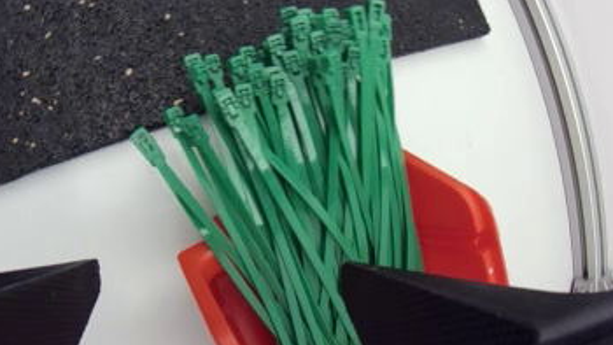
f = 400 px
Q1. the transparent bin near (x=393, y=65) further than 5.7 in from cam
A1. I don't see any transparent bin in this image.

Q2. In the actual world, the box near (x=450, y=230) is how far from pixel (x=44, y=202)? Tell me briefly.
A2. ~9.8 in

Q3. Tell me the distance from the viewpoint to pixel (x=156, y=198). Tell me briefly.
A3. The camera is 9.7 in from pixel (x=156, y=198).

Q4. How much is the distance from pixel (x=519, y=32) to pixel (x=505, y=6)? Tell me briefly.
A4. Best guess: 1.3 in.

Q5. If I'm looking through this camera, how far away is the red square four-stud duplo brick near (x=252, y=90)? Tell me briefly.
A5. This image doesn't seem to have a red square four-stud duplo brick in it.

